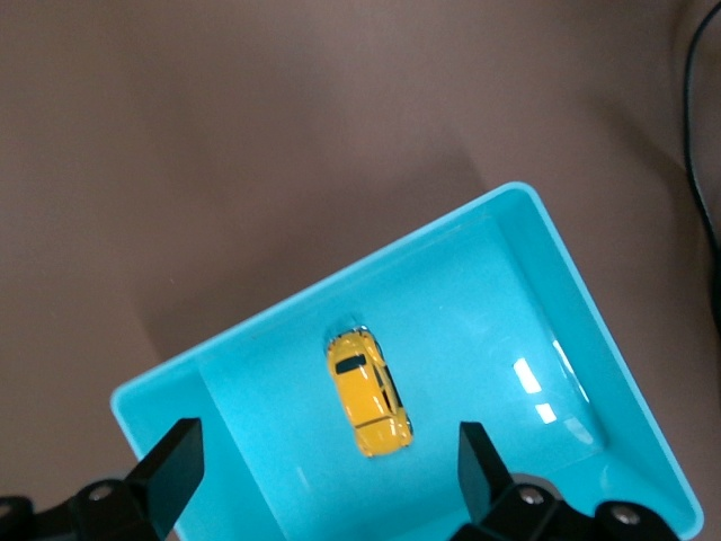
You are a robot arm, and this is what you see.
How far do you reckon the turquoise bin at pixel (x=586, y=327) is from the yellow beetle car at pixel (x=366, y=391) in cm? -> 16.8 centimeters
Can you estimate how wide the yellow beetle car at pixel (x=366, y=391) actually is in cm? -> 4.6 centimeters
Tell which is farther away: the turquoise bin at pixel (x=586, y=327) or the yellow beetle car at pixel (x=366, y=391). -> the yellow beetle car
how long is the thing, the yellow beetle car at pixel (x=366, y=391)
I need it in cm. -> 10.5 centimeters
